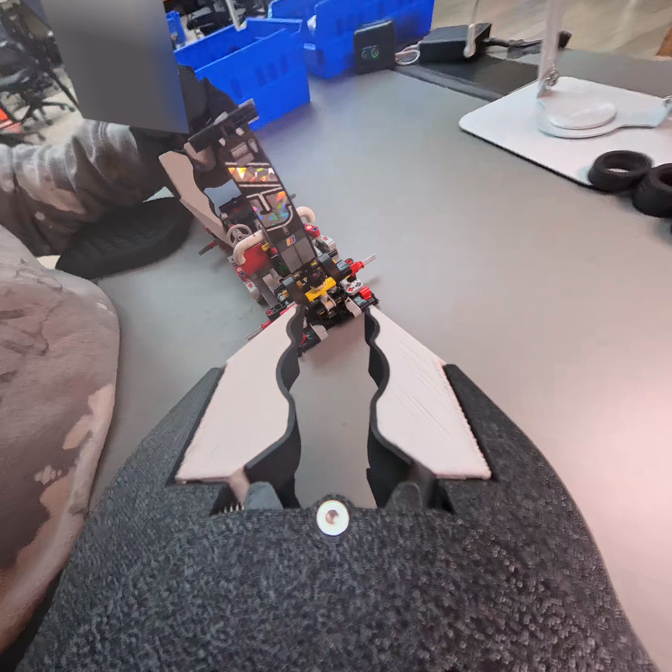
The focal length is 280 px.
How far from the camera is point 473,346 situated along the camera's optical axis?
0.21 metres

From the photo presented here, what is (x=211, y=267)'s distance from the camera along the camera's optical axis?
1.069 ft

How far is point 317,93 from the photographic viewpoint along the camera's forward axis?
0.55 m

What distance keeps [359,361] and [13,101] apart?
6.81 metres

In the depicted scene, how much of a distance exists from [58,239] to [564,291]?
597mm

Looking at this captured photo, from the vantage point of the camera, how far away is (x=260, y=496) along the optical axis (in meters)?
0.06

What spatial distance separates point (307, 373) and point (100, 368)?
6.96 inches

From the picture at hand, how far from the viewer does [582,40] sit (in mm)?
1950

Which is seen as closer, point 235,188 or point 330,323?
point 330,323

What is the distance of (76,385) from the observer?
220 millimetres

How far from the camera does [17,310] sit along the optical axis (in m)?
0.21

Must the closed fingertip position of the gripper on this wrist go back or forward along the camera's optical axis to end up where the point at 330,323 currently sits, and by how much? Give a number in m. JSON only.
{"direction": "forward", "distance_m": 0.084}

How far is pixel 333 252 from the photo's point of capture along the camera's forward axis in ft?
0.83

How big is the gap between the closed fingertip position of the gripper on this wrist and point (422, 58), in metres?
0.64

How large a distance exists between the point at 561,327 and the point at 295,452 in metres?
0.22

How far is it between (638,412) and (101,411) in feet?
1.23

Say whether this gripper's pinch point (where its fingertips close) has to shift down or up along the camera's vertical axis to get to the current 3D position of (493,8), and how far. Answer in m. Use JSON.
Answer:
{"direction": "up", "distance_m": 3.110}

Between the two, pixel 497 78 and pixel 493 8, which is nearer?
pixel 497 78

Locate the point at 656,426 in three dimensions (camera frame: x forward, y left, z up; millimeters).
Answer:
(161, -183, -52)

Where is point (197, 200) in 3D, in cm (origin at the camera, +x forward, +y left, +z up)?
(27.4, 13.4, 13.2)

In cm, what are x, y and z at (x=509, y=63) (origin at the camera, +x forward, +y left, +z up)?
(44.8, -27.6, 43.3)

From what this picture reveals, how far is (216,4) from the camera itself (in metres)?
2.97

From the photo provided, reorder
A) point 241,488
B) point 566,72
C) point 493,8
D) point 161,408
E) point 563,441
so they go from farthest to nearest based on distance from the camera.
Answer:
1. point 493,8
2. point 566,72
3. point 161,408
4. point 563,441
5. point 241,488

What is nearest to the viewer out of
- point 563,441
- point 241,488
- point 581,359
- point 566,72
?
point 241,488

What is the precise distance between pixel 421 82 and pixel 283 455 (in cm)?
63.3

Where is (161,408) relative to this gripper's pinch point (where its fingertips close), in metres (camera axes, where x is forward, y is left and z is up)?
(0.084, 0.146, -0.075)
